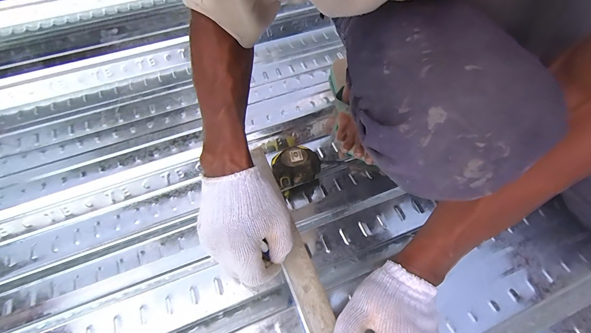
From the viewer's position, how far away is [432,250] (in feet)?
1.063

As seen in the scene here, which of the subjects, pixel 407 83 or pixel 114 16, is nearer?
pixel 407 83

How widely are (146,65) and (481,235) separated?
747 mm

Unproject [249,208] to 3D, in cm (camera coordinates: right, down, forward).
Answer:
(-4.7, 4.3, 29.9)

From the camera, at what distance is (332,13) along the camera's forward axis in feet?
0.866

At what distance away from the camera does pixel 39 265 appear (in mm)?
484

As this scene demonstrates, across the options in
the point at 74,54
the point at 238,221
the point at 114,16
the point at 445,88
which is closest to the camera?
the point at 445,88

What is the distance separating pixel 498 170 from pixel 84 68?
0.794 m

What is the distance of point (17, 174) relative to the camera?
0.521 m

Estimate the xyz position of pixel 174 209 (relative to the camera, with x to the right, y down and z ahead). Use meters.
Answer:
(-0.223, 0.080, 0.538)

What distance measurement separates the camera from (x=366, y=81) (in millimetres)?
272

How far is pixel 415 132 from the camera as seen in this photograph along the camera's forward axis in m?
0.207

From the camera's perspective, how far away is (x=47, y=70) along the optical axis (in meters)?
0.653

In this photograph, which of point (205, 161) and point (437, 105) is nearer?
point (437, 105)

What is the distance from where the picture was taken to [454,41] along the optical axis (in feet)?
0.692

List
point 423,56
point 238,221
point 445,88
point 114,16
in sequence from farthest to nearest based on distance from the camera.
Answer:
point 114,16, point 238,221, point 423,56, point 445,88

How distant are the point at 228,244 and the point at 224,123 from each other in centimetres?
12.8

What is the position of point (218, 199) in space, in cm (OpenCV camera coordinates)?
(-8.0, 3.4, 30.3)

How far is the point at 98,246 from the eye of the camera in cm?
50.9

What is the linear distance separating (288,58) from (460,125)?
2.082ft

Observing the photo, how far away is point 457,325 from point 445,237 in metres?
0.140

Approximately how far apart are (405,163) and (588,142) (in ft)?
0.483

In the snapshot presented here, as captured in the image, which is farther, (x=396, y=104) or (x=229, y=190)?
(x=229, y=190)
